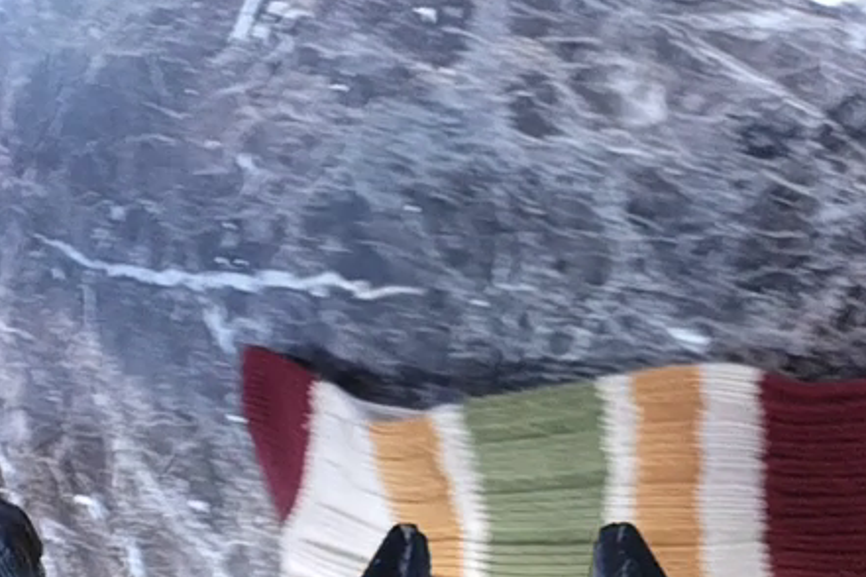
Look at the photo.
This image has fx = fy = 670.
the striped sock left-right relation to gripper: right
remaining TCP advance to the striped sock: 0.023 m
